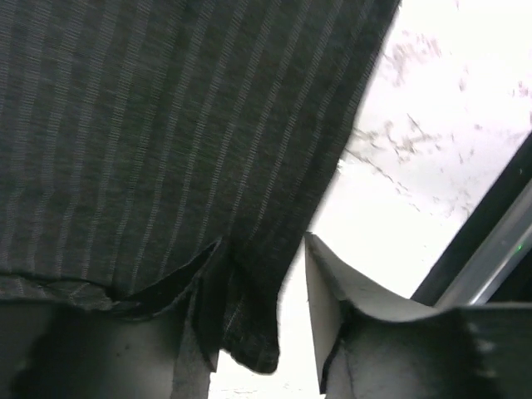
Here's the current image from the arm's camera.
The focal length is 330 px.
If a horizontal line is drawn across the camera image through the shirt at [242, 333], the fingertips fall above it.
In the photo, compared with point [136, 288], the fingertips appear higher.
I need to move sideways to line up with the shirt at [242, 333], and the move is 13 millimeters to the left.
